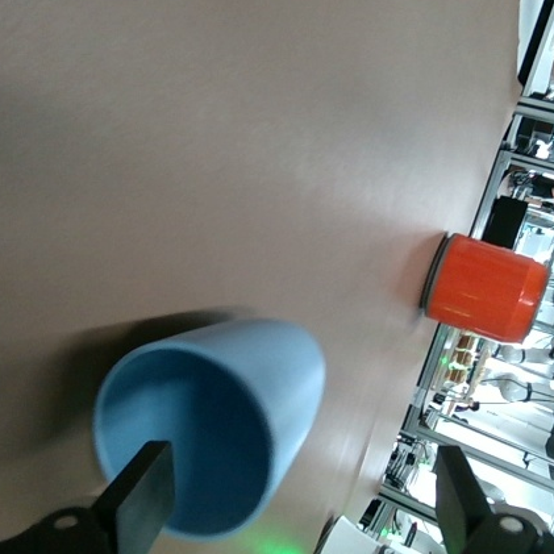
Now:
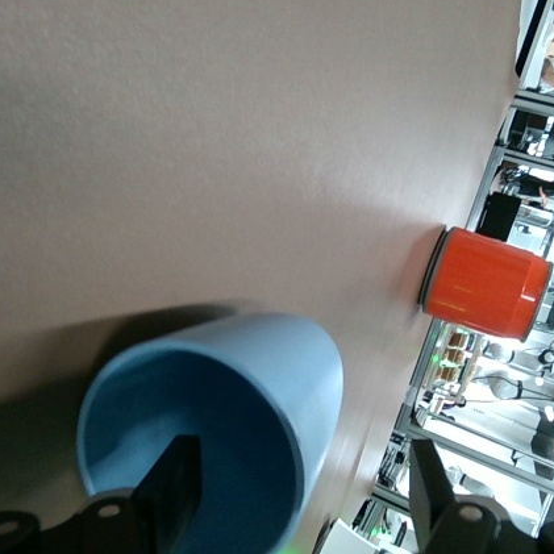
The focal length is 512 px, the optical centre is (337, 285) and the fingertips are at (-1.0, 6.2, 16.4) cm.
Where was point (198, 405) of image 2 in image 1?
[194, 399]
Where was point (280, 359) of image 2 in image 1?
[266, 361]
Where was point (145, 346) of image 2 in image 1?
[149, 346]
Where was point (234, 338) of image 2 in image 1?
[227, 341]
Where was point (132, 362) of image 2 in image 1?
[138, 359]
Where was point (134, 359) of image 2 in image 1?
[140, 357]
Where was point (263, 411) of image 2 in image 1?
[248, 408]
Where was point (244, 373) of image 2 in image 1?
[232, 372]
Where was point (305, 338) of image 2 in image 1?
[291, 342]
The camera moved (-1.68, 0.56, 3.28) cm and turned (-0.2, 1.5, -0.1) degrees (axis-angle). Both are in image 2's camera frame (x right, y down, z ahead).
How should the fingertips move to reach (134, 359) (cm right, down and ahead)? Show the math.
Same point in image 1: (140, 357)
Lens distortion: small
Corrected for the turn = (140, 357) rotated by (0.2, -1.5, 0.1) degrees = (124, 356)
Parallax in x = 124 - 134 = -10 px
Pixels from centre = 124 - 337 = -213 px
Depth = (focal length · move right - pixels from centre · move ahead) / parallax = (512 · (-1.68) - (-213) · 3.28) / (-10) = (-860.16 - (-698.64)) / (-10) = -161.52 / (-10) = 16.2 cm
Right of the camera = (x - centre x) · depth / focal length = (134 - 337) · 16.2 / 512 = -6.4 cm
Down from the camera = (y - centre y) · depth / focal length = (359 - 285) · 16.2 / 512 = 2.3 cm
Offset = (right, down, depth) - fingertips = (-6.4, 2.3, 16.2) - (-1.0, 6.2, 16.4) = (-5.4, -3.9, -0.2) cm
Between the fingers? no
